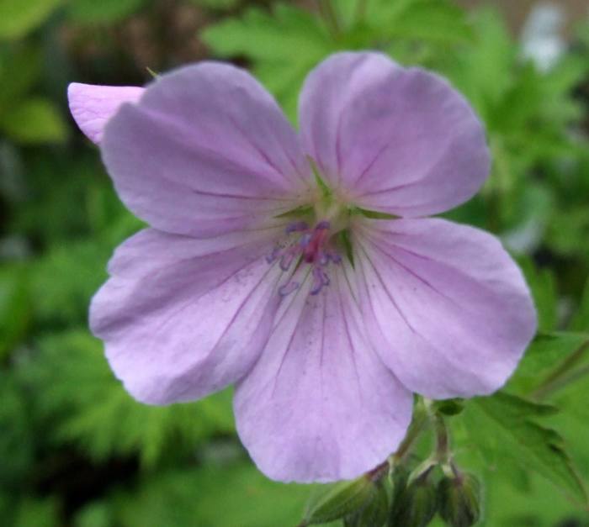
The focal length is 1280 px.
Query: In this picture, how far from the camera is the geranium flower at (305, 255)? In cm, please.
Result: 9.4 cm
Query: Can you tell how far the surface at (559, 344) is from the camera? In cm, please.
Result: 9.7 cm
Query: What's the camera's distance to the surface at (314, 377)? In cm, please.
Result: 9.1 cm
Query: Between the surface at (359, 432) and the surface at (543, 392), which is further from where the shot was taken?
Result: the surface at (543, 392)
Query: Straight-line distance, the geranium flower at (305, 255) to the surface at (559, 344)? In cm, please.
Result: 2.1 cm
